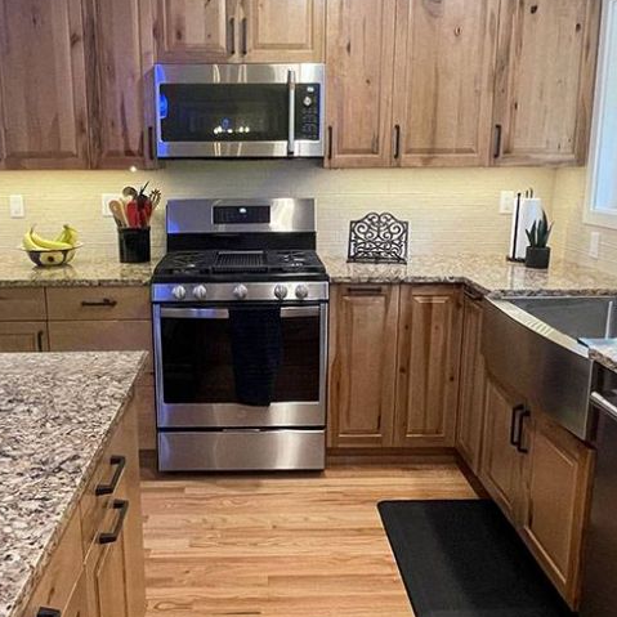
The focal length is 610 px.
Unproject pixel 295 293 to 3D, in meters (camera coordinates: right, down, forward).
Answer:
(-0.06, -0.07, 2.60)

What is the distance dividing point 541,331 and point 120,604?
1437 millimetres

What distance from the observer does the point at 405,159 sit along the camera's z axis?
9.29 feet

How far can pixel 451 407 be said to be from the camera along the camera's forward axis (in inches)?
112

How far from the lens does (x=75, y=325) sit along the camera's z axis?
2.62 metres

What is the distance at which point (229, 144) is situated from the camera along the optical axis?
2.68 m

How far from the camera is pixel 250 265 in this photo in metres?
2.69

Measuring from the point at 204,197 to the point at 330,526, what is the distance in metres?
1.70

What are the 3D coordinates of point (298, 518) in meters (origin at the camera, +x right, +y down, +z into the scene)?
(-0.04, 0.85, 2.50)

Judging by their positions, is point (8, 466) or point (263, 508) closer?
point (8, 466)

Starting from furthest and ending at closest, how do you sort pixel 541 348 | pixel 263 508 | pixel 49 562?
pixel 263 508, pixel 541 348, pixel 49 562

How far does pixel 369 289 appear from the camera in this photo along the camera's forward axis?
2.70 metres

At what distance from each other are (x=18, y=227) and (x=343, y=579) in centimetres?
233

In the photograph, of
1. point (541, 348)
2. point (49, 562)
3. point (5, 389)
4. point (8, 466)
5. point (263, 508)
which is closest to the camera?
point (49, 562)

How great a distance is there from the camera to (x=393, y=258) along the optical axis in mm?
2977

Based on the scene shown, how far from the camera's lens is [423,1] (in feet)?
8.75

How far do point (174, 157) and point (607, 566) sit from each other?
2232mm

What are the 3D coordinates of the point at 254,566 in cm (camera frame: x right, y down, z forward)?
(-19, 91, 221)

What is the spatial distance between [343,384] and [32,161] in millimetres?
1780

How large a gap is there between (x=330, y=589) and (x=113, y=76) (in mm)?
2302

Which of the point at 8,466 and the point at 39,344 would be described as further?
the point at 39,344

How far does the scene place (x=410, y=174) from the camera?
313 cm
